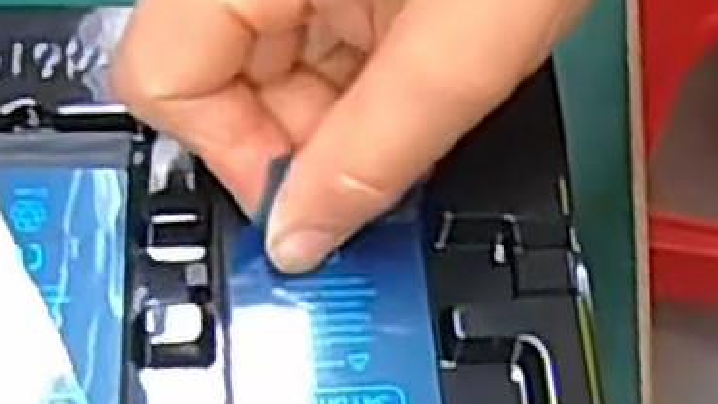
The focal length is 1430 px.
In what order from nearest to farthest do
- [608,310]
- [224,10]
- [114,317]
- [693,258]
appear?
[224,10] < [114,317] < [608,310] < [693,258]

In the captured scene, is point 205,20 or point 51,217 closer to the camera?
point 205,20

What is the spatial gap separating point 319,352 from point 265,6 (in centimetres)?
7.0

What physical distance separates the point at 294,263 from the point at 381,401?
0.033 meters

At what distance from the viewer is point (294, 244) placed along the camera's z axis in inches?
11.22

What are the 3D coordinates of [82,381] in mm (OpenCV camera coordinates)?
(-55, 35, 278)

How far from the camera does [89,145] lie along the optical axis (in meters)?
0.308

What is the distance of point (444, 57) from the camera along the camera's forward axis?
25.9cm

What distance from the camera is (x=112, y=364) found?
0.280 m

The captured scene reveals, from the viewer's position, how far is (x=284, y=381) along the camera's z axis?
0.280 meters

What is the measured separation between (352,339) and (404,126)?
0.047m

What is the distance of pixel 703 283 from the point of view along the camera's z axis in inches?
44.03

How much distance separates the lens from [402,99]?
10.42 inches

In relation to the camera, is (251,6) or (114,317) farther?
(114,317)

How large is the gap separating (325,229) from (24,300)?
0.063m

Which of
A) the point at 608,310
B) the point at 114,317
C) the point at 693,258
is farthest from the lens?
the point at 693,258

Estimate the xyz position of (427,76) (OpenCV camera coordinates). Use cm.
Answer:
(1.2, -2.3, 26.1)

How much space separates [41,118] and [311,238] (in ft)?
0.227

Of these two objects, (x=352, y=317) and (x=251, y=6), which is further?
(x=352, y=317)

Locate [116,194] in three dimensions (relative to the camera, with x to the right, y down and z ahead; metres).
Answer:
(-0.051, -0.002, 0.300)

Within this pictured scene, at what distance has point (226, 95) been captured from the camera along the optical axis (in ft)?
0.895

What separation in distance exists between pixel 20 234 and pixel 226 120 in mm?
53

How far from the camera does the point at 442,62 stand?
0.259 meters
